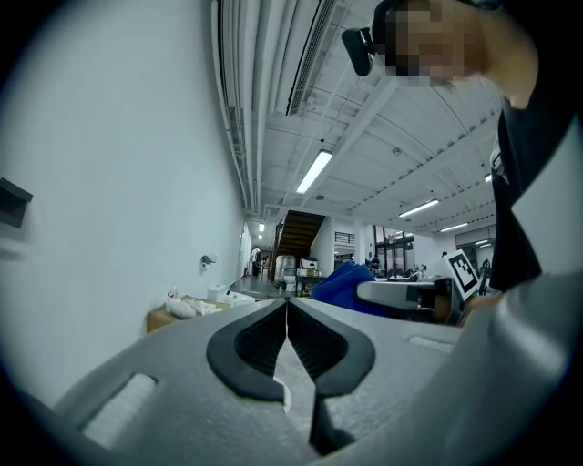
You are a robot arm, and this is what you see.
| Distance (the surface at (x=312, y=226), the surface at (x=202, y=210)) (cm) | 361 |
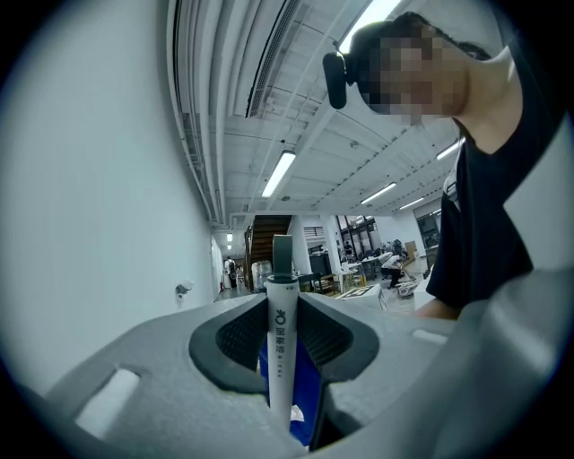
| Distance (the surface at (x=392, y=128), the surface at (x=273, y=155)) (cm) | 212 |
